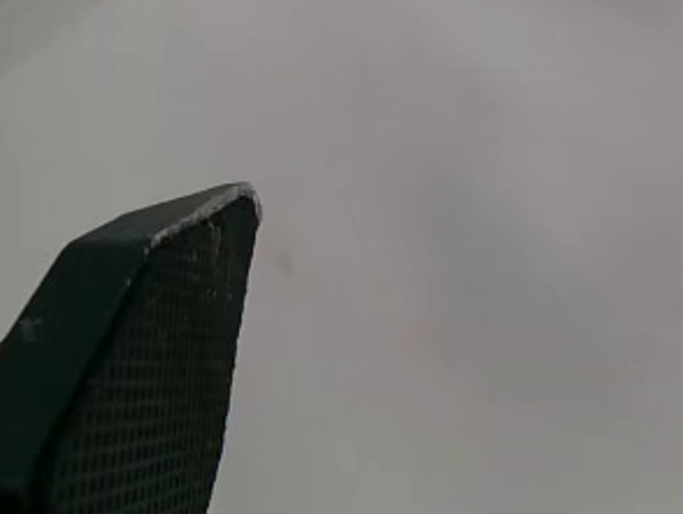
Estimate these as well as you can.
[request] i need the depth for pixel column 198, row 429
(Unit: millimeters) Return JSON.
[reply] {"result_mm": 86}
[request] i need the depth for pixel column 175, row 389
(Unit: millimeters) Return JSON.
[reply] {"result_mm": 80}
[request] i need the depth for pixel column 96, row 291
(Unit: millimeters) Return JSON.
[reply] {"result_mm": 73}
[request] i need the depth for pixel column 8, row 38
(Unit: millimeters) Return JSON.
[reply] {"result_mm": 230}
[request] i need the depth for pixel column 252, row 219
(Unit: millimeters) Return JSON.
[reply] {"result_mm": 107}
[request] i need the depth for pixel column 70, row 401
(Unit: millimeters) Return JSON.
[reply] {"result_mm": 65}
